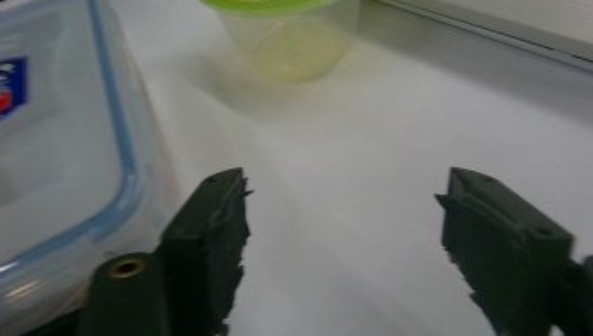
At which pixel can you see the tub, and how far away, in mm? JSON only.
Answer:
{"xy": [281, 14], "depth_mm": 185}

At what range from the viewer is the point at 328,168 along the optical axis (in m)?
0.194

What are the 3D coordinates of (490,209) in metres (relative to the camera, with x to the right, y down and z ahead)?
(0.041, 0.009, 0.078)

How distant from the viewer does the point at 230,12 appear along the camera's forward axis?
0.645 feet

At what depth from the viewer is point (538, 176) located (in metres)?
0.167

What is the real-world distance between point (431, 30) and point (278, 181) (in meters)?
0.150

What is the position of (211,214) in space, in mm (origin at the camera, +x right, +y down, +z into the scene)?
(-17, 10, 77)

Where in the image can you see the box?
(26, 140)

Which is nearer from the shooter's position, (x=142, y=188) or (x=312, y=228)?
(x=142, y=188)

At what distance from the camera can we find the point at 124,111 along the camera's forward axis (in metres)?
0.144

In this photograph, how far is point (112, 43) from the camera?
18.3cm

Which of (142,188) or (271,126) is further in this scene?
(271,126)

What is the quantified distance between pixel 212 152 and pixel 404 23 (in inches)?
6.25

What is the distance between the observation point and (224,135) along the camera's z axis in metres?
0.224

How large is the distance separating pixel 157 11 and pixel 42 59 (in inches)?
6.55

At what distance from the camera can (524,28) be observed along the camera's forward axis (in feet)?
0.696

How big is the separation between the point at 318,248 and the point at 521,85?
14.6cm

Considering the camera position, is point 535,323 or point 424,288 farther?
point 424,288

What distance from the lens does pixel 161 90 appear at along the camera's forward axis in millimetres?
262
